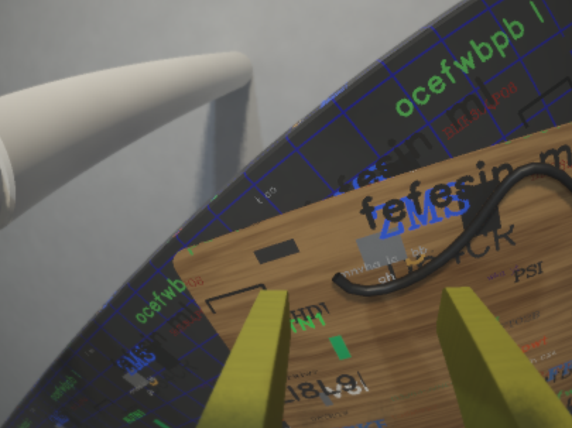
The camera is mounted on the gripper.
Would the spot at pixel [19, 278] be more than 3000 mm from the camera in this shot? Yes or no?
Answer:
no
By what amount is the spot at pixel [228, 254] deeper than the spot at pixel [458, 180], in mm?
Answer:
38 mm
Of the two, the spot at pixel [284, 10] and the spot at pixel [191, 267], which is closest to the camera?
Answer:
the spot at pixel [191, 267]
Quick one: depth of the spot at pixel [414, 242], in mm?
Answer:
204 mm
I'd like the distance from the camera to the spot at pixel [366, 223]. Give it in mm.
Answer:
203 mm
